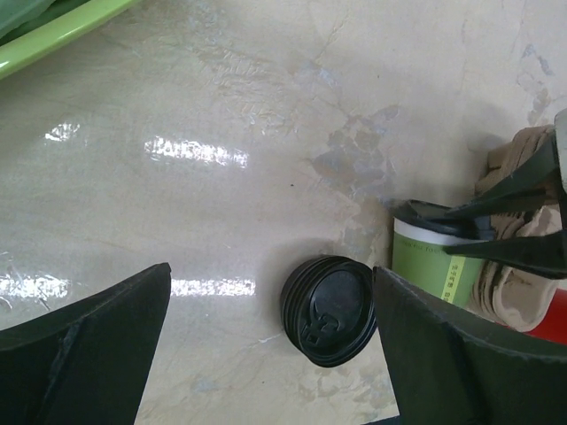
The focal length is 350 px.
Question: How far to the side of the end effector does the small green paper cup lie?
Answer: Right 14.5 centimetres

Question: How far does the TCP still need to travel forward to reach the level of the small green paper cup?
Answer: 7.6 centimetres

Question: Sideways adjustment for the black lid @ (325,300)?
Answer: Right 4.0 centimetres

